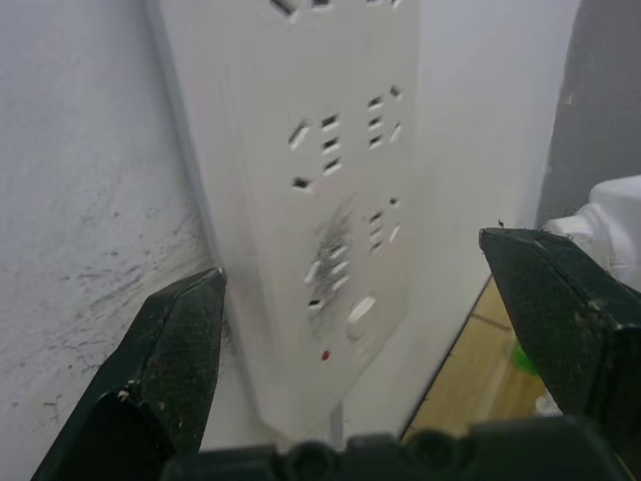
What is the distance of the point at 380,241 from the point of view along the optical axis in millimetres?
145

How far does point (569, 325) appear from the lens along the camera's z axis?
68 millimetres

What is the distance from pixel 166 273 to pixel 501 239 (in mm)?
87

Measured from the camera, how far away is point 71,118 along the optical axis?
0.262 feet

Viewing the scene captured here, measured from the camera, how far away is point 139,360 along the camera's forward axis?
2.56 inches

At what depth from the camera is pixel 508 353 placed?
422 mm

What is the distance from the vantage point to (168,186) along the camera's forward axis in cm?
9.9

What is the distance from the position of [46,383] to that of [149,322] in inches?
1.63

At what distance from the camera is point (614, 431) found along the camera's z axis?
62 mm

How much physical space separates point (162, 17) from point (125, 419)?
0.242 ft

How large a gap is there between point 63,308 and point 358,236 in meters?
0.09

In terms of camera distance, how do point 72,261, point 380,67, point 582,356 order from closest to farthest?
point 582,356 < point 72,261 < point 380,67

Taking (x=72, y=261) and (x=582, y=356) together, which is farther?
(x=72, y=261)

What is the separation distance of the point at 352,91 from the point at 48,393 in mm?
109

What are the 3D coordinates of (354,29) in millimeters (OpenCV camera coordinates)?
(8, -54, 100)

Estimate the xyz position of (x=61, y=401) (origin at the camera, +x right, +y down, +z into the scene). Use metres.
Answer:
(-0.064, 0.040, 0.095)

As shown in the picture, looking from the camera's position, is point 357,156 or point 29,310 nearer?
point 29,310

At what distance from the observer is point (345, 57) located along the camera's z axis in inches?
4.01

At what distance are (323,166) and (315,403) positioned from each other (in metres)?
0.09

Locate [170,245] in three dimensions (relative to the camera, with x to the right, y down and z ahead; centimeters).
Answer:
(-4.1, 0.1, 10.5)

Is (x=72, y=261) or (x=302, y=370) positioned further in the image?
(x=302, y=370)

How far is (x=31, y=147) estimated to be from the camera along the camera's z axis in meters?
0.08

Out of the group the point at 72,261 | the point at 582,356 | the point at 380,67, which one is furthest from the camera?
the point at 380,67
